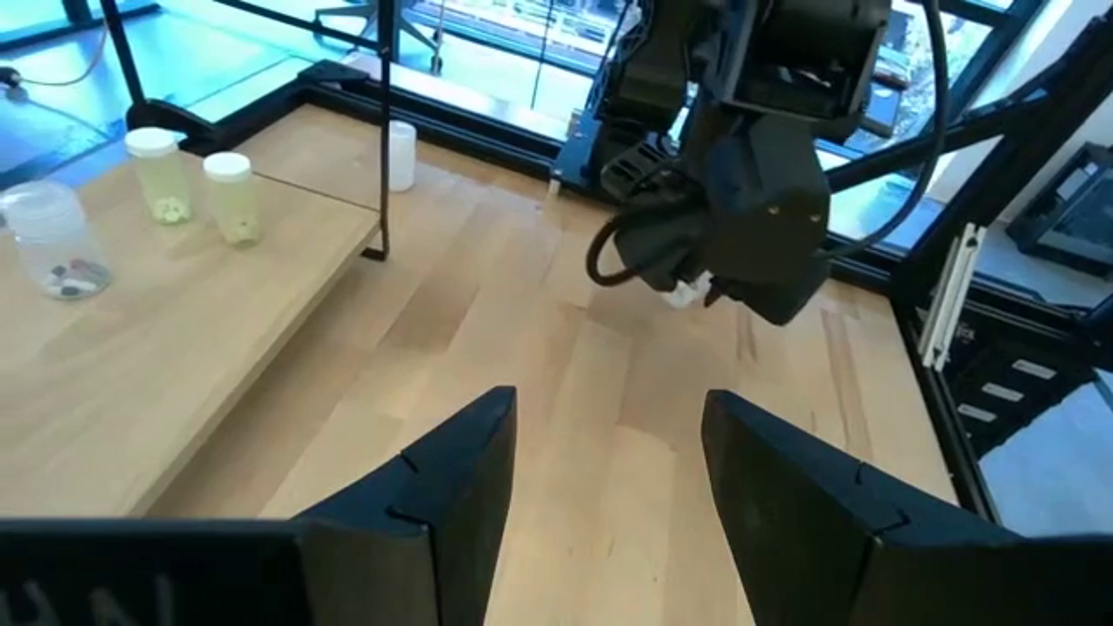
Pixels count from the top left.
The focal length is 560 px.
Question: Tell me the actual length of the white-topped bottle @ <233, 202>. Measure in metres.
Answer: 0.064 metres

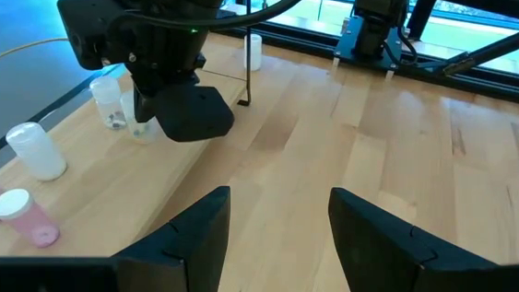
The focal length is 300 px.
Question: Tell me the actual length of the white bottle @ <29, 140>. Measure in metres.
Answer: 0.066 metres

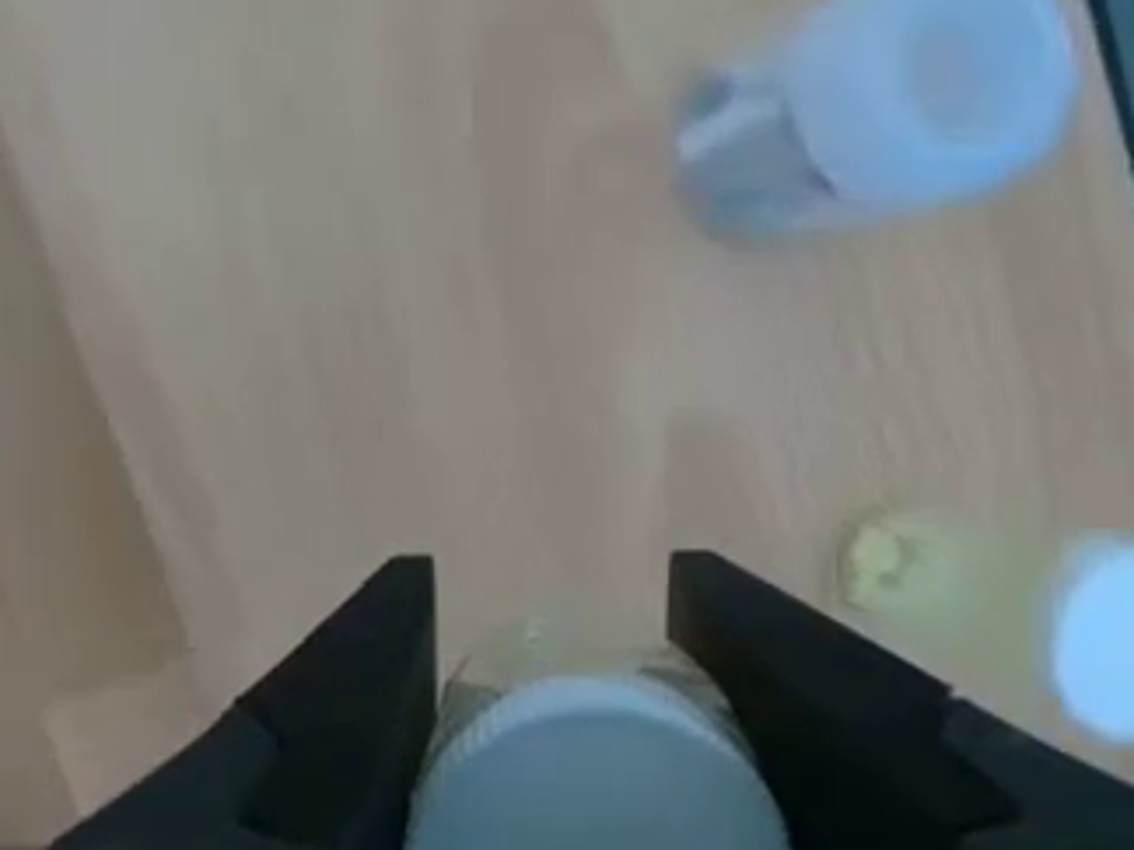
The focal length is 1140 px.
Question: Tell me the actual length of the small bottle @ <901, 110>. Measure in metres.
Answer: 0.067 metres

